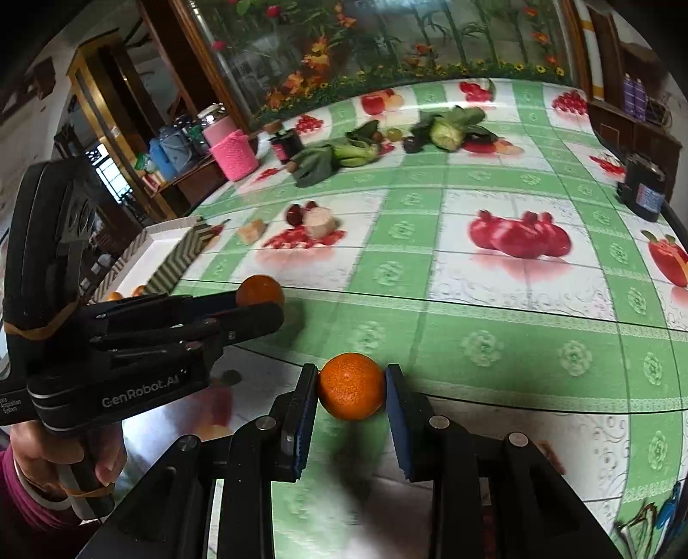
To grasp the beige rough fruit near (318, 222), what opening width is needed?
The physical width of the beige rough fruit near (318, 222) comes out to 2.7 cm.
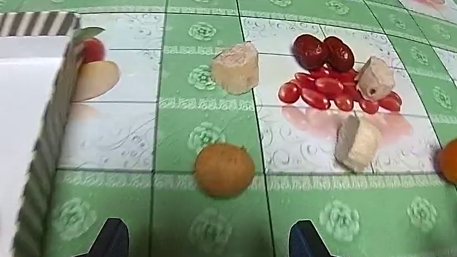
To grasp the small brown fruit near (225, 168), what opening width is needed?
The physical width of the small brown fruit near (225, 168) comes out to 2.8 cm.
